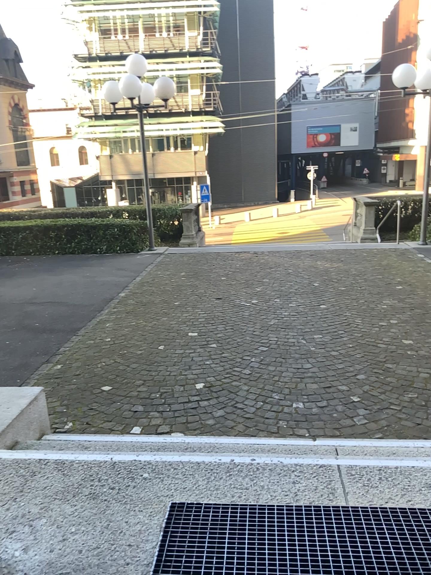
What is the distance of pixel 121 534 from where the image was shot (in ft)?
6.52

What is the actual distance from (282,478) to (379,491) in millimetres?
442

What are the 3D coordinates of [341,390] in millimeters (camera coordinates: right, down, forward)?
(1071, 927, 4027)

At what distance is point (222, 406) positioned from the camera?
384 centimetres

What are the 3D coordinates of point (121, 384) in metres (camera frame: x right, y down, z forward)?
(-0.84, 0.93, 4.31)

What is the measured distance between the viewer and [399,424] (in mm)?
3418

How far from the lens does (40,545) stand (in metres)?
1.96

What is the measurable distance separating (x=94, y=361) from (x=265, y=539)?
3246 mm

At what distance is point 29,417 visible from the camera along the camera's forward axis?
3.14m

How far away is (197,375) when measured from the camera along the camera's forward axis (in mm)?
4445

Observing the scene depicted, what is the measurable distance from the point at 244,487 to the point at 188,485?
270 millimetres

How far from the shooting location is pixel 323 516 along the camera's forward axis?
2.02m

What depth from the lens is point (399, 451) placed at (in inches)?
99.0

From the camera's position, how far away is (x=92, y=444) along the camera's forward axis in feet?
8.89

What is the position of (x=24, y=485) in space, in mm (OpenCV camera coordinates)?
(-934, 1003, 2342)

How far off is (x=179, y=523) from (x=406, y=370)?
2.98 m
